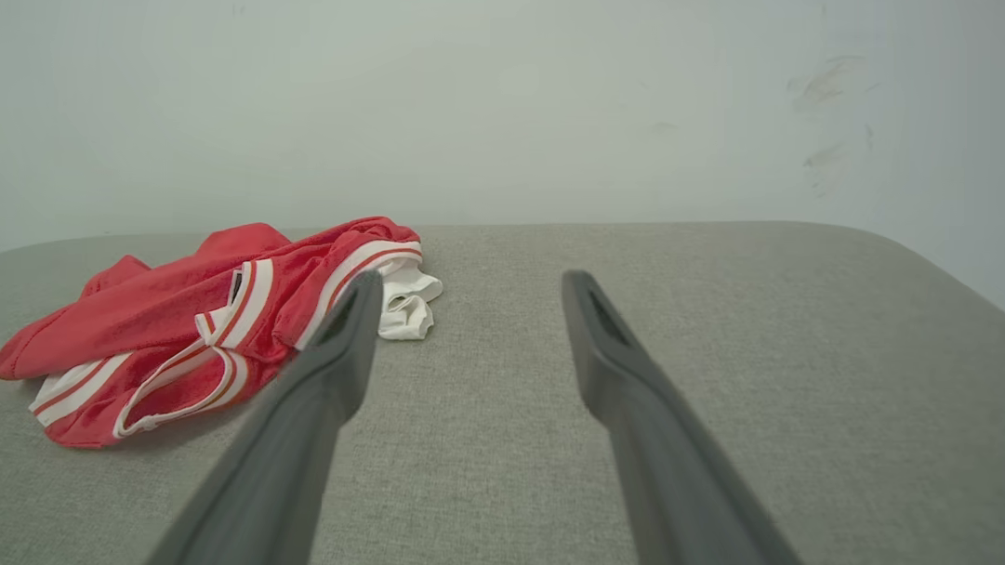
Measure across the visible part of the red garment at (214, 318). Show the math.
Physical span ≈ 26.5 cm
Opposite edges: (37, 377), (420, 251)
Span in the image = √((420 - 37)² + (377 - 251)²) = 403 px
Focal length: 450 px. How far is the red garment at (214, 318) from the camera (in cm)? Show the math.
Distance from the camera = focal length × physical span / span in the image = 450 × 26.5 / 403 = 29.6 cm
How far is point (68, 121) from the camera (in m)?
0.701
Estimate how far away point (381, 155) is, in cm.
65.4
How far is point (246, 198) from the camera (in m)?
0.717
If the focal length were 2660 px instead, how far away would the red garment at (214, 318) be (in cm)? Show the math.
Distance from the camera = focal length × physical span / span in the image = 2660 × 26.5 / 403 = 174.9 cm
